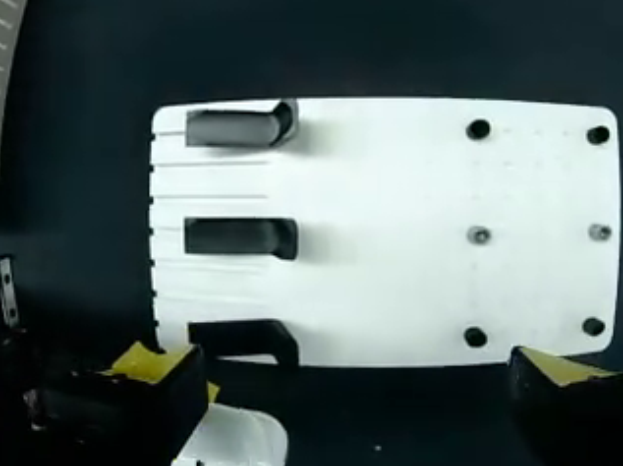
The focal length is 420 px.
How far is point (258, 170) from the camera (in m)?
0.238
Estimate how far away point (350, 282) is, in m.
0.235
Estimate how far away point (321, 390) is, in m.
0.243
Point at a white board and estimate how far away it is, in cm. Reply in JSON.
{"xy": [382, 179], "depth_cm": 23.5}
